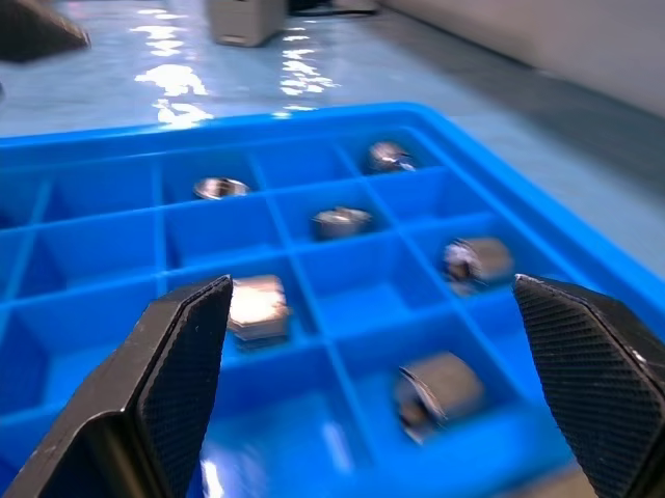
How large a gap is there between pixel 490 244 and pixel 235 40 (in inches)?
20.18

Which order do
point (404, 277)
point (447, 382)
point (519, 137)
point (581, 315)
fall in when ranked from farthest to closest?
point (519, 137), point (404, 277), point (447, 382), point (581, 315)

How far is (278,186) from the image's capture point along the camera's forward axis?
252mm

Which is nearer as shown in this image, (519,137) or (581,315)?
(581,315)

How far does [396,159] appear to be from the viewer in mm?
248

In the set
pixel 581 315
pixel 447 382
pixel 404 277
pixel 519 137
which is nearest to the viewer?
pixel 581 315

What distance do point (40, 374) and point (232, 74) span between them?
39.8 cm

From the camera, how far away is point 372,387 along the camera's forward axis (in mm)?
160

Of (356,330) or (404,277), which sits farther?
(404,277)

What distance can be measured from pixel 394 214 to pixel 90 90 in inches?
14.09

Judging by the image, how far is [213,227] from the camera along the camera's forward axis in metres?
0.205

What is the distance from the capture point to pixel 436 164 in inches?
9.46

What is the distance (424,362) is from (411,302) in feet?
0.148

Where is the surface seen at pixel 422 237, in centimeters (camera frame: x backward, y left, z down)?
(-19.5, -4.6, -0.6)

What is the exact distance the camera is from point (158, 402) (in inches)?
2.44

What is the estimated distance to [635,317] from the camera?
2.87 inches

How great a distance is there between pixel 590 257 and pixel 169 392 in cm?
16.1

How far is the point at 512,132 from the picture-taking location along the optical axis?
37.0 centimetres

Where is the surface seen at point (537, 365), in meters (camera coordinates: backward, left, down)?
(-0.092, -0.048, 0.026)

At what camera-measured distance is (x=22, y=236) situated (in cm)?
17.6

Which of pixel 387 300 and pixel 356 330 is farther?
pixel 387 300

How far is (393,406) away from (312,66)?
447 mm

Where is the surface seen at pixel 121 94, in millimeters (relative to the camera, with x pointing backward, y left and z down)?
(-408, 205, -155)
